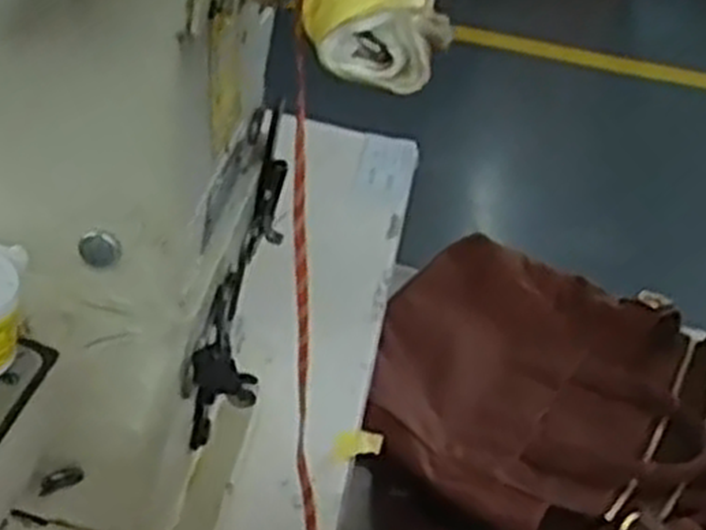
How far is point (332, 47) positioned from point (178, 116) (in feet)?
0.189

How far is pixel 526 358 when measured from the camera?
2.745 ft

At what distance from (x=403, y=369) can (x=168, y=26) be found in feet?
1.646

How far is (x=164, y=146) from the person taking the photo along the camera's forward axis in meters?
0.316

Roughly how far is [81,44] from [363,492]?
548mm

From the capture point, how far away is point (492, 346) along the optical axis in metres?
0.832

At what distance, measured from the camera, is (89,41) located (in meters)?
0.294

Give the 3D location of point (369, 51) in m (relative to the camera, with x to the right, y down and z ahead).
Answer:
(0.004, -0.062, 0.293)

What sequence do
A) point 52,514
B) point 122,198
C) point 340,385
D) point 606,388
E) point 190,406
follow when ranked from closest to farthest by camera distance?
1. point 122,198
2. point 52,514
3. point 190,406
4. point 340,385
5. point 606,388

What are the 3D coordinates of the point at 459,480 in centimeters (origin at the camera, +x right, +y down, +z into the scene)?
(7.0, 14.5, 69.3)

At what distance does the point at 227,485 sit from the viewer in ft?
1.596

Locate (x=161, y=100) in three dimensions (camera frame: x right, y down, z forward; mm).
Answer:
(-60, -52, 309)

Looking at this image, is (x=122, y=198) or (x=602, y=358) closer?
(x=122, y=198)

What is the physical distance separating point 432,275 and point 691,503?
0.851 ft

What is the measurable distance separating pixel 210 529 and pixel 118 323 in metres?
0.158

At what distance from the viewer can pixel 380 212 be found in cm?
72.2

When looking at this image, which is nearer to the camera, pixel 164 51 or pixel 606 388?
pixel 164 51

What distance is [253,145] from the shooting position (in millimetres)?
428

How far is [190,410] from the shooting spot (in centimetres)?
44.4

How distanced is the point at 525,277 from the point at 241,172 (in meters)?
0.525

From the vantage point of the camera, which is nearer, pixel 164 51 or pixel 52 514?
pixel 164 51

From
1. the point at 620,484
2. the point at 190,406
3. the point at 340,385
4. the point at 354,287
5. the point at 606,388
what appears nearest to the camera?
the point at 190,406

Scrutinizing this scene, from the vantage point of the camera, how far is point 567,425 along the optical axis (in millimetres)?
772
